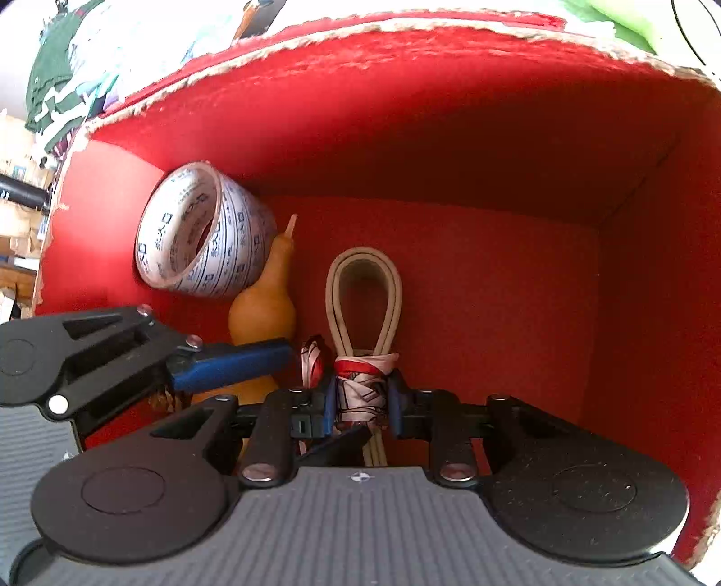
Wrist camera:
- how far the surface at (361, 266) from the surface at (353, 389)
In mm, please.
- The surface at (361, 266) and the surface at (353, 389) are 57 mm apart.
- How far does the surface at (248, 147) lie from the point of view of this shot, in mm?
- The surface at (248, 147) sits 165 mm from the camera.
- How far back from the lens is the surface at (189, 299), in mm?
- The depth of the surface at (189, 299) is 247 mm.
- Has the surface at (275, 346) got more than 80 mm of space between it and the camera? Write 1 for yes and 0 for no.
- 1
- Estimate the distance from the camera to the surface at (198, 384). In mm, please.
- The distance from the camera to the surface at (198, 384) is 127 mm.
